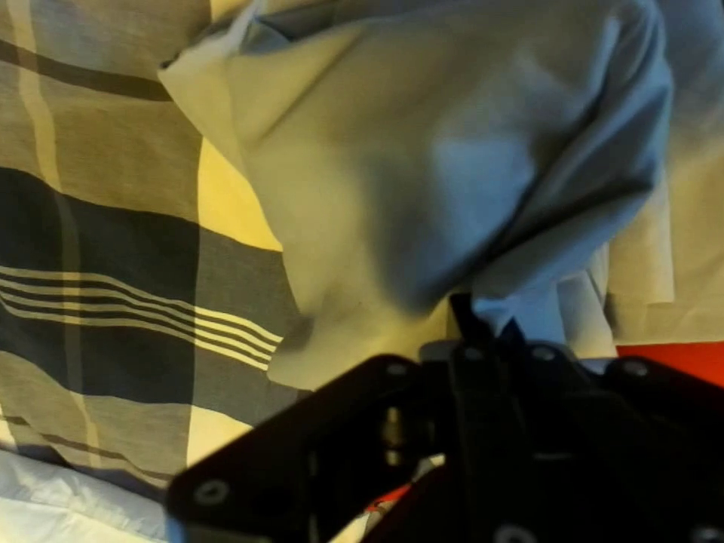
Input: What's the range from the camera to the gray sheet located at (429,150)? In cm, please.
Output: ~17.0 cm
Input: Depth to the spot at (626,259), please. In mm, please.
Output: ~208 mm
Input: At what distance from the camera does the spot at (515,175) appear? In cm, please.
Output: ~17.0 cm
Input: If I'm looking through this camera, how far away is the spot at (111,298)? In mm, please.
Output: ~349 mm
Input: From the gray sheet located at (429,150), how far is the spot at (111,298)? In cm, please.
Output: ~25.8 cm
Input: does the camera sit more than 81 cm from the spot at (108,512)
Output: No
